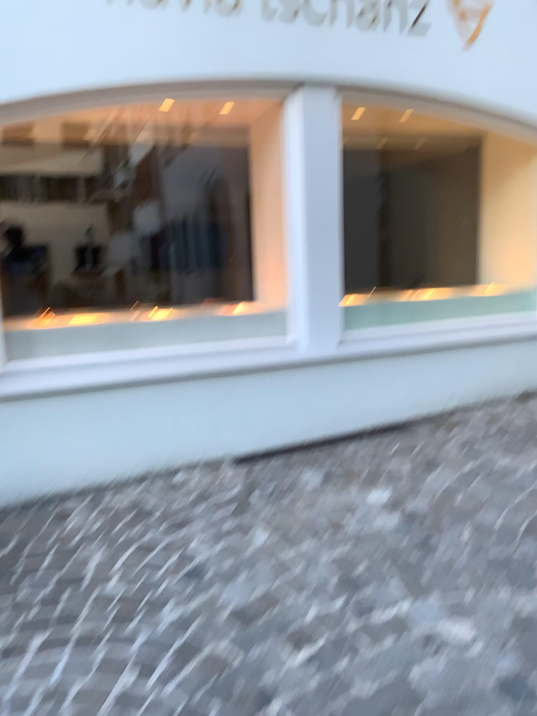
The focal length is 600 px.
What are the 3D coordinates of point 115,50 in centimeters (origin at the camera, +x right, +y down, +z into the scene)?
(-67, -131, 261)

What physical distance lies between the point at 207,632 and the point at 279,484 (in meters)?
1.03

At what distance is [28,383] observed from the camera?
8.89 ft

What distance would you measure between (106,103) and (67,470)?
1665 millimetres

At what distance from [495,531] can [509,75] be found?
259 cm

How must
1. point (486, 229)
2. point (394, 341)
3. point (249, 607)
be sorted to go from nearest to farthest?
point (249, 607)
point (394, 341)
point (486, 229)

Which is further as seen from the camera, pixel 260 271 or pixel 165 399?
pixel 260 271

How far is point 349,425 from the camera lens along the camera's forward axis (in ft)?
10.7

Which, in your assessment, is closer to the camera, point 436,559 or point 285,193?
point 436,559

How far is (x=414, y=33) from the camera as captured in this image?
10.0 ft

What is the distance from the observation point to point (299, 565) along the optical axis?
81.8 inches

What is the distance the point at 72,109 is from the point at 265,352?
146cm

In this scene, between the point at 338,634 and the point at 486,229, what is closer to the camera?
the point at 338,634

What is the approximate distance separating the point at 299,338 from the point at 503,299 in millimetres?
1267

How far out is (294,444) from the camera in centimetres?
319

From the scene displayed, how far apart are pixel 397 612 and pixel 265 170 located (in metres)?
2.34

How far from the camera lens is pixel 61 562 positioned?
224 centimetres

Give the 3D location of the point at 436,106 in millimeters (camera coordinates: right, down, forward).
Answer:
(941, -1357, 3316)

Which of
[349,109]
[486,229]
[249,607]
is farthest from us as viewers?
[486,229]

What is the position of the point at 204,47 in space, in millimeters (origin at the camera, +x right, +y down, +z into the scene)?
(-288, -1381, 2719)

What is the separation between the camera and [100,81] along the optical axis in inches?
103

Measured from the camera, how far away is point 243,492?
2.68m

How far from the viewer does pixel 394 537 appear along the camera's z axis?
2168 millimetres
